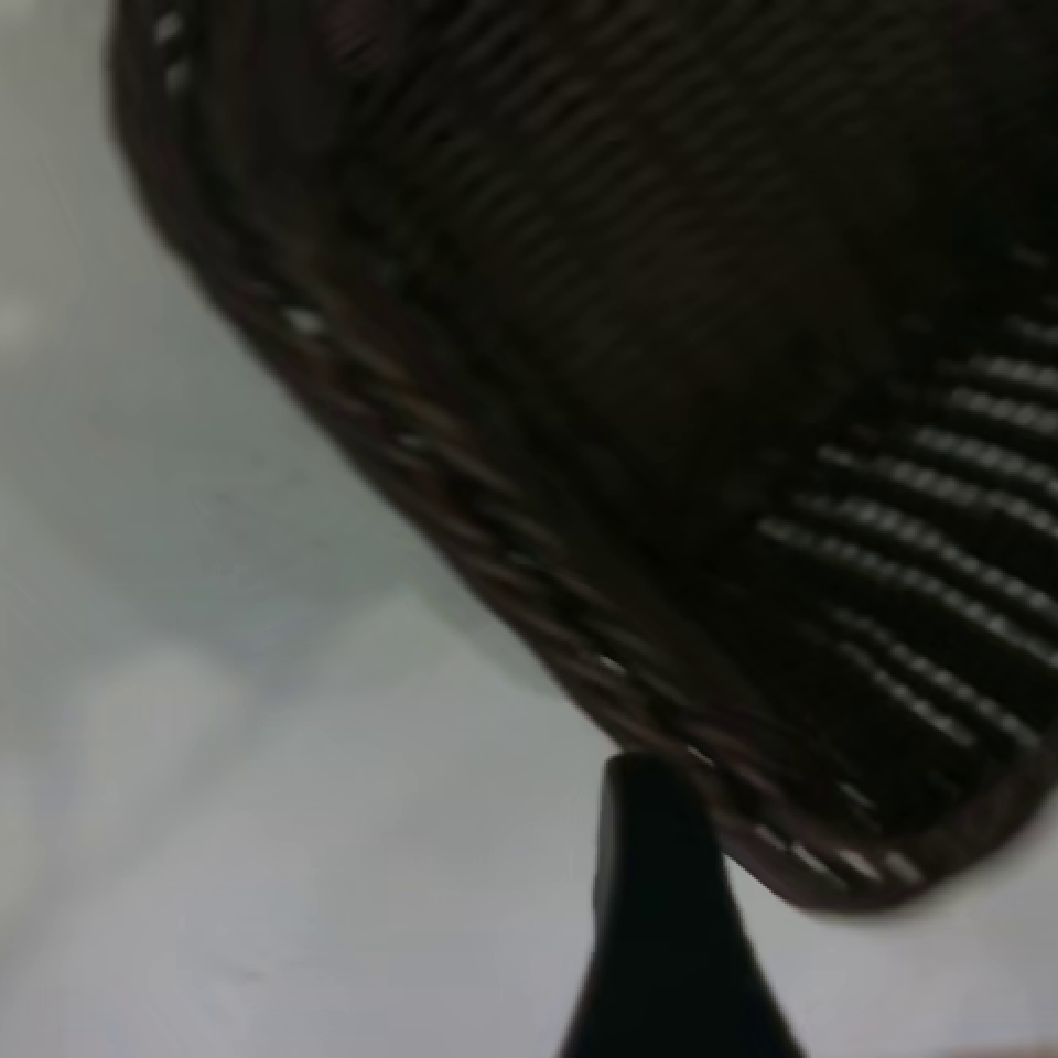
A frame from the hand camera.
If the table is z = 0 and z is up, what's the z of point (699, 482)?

Approx. 0.016 m.

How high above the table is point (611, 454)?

Approx. 0.016 m.

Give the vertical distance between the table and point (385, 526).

Approx. 0.000 m.

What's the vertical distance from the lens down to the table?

Approx. 0.287 m.

